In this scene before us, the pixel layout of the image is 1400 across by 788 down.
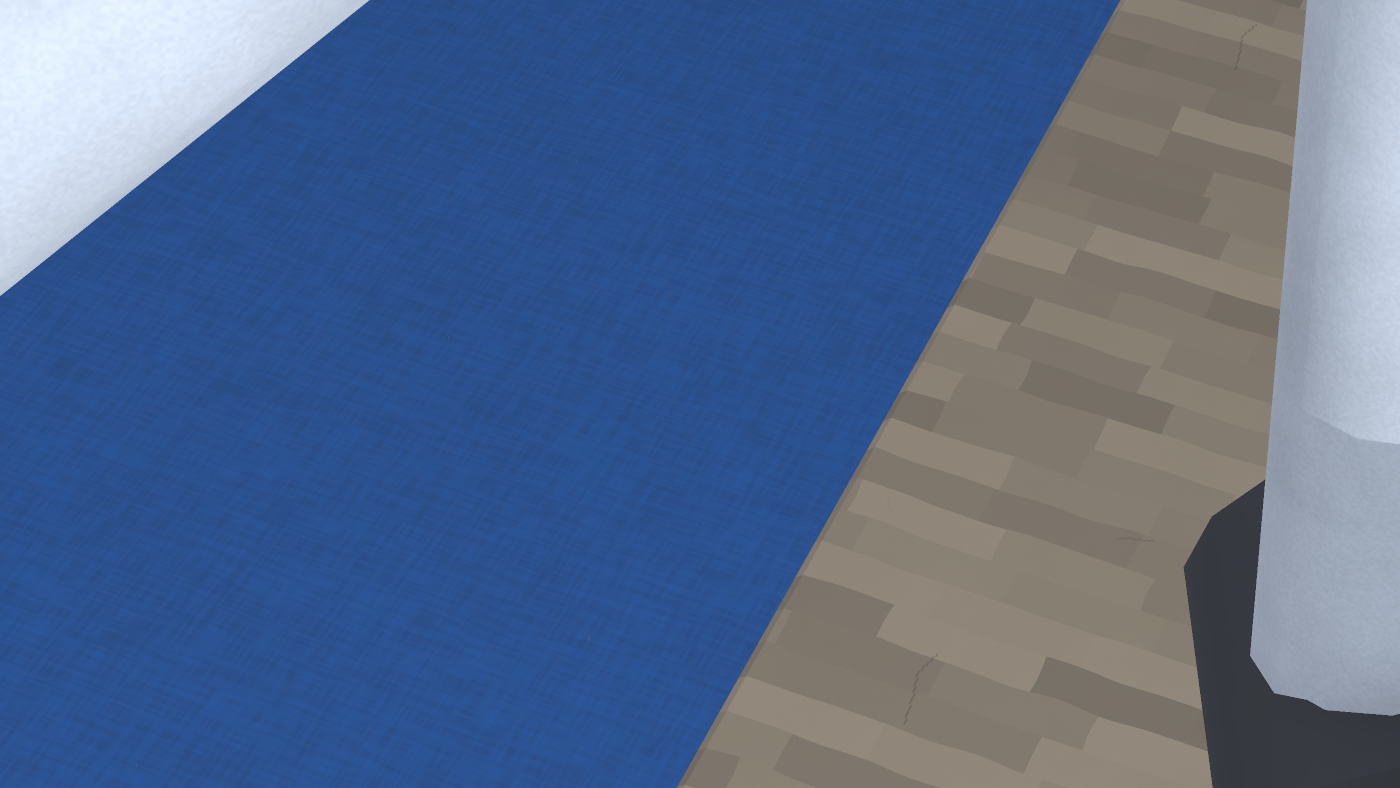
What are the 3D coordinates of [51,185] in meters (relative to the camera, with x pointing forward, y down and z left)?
(0.315, -0.022, 0.068)

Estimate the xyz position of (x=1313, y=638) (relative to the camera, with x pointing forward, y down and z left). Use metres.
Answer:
(0.501, 0.041, -0.102)

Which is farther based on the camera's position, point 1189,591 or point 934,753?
point 934,753

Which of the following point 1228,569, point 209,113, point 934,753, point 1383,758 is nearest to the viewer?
point 209,113

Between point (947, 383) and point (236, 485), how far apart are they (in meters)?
1.285

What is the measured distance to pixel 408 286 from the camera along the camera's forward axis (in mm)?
2131

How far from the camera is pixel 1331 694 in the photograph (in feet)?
1.661

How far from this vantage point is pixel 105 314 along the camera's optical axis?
2.106 meters

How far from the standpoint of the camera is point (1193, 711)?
690 mm

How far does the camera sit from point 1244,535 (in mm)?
547

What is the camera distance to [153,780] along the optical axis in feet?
5.975

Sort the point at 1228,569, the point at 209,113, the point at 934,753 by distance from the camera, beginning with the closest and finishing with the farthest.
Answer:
1. the point at 209,113
2. the point at 1228,569
3. the point at 934,753

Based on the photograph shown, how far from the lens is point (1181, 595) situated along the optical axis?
71.5cm

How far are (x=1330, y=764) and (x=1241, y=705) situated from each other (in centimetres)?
2.7

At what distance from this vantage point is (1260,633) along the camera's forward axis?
521mm

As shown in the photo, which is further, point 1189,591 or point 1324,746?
point 1189,591

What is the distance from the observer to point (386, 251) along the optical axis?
2.156m

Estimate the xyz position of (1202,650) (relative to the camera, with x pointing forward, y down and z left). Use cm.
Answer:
(54.9, 4.7, -9.2)

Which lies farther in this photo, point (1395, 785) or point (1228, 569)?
point (1228, 569)

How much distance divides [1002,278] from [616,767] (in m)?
1.080

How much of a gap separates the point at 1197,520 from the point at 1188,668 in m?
0.047

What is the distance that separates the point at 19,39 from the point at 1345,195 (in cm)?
20.9

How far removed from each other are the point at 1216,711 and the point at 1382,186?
0.139 metres
